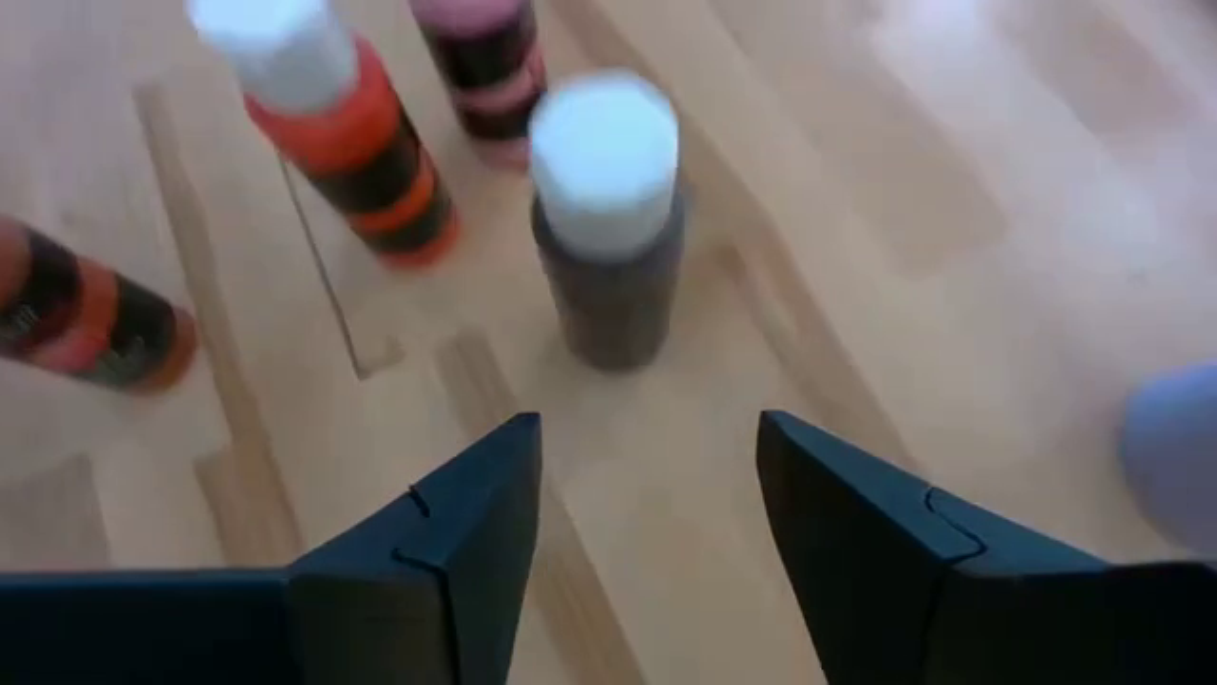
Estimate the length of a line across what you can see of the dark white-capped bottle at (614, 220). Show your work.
True size ≈ 3.2 cm
Edge pixels: (531, 222), (685, 219)
Size in the image = √((685 − 531)² + (222 − 219)²) = 154 px
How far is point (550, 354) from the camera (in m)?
0.200
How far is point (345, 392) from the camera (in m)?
0.199
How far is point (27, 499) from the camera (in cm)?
19.3
